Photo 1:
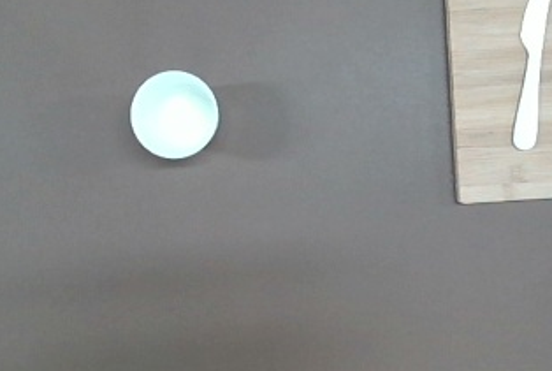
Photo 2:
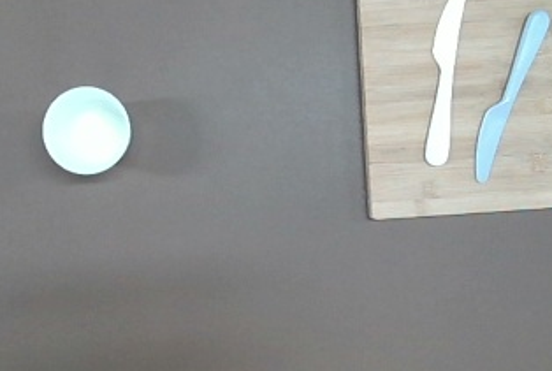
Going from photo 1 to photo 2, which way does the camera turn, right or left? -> Right.
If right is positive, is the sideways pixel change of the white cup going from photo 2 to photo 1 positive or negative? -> Positive.
